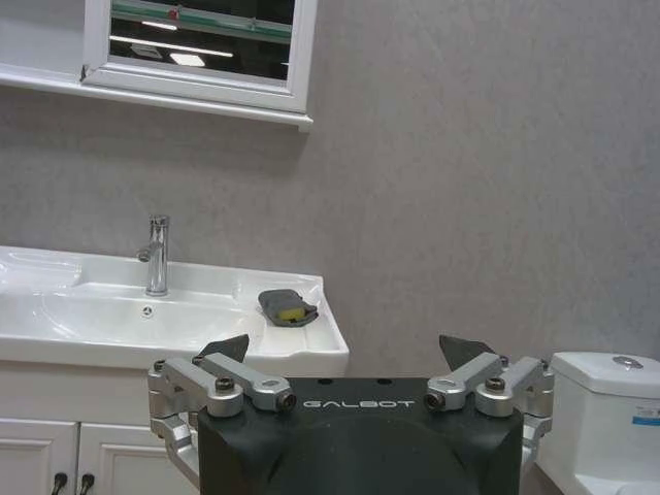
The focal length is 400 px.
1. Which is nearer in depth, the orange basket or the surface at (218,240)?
can't see any orange basket
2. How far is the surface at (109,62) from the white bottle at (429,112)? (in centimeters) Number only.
white bottle not visible
3. Locate the dark grey towel with one point.
(287,307)
4. Say the depth of the white toilet. (in centimeters) Number only.
101.0
